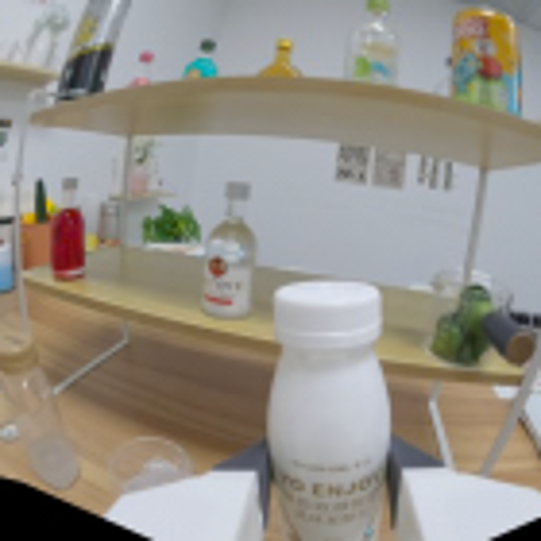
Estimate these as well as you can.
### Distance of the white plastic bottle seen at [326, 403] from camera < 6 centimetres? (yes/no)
no

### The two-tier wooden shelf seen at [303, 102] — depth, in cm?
20.8 centimetres

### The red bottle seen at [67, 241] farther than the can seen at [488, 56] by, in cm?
13.0 centimetres

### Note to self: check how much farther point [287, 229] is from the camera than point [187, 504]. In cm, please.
203.2 centimetres

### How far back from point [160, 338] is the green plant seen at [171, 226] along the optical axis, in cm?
96.2 centimetres

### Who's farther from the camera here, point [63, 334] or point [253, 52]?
point [253, 52]

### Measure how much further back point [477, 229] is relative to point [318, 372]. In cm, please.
24.2 centimetres

